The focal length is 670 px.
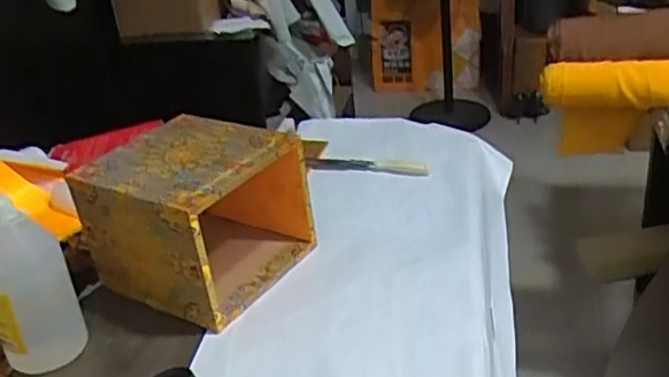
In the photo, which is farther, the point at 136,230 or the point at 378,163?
the point at 378,163

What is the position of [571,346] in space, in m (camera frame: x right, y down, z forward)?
(0.541, 0.360, 1.530)

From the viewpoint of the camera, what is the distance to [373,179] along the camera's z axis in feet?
3.03

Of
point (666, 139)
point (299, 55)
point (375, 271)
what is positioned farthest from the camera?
point (299, 55)

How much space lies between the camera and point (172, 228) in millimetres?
629

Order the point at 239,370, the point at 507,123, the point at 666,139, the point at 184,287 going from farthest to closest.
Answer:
the point at 507,123 → the point at 666,139 → the point at 184,287 → the point at 239,370

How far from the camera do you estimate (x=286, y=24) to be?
160.7cm

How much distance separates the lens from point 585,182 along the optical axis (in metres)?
2.23

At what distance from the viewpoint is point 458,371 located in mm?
618

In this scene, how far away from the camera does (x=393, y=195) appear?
2.883 feet

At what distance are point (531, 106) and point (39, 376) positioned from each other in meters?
2.28

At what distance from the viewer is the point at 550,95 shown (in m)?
1.07

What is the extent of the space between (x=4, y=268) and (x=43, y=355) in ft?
0.33

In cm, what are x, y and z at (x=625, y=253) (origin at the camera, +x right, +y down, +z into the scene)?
(69.6, 15.5, 160.5)

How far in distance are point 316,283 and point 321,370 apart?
141mm

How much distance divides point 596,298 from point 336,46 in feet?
3.03

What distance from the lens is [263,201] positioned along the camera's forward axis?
79.8cm

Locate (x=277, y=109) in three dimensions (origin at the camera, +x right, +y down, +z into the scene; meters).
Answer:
(-0.137, -0.189, 1.615)

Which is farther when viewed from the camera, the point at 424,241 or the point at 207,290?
the point at 424,241

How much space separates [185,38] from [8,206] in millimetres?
868

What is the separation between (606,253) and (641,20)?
69.7 centimetres

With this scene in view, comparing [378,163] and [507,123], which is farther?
[507,123]

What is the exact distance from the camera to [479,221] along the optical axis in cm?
84.5
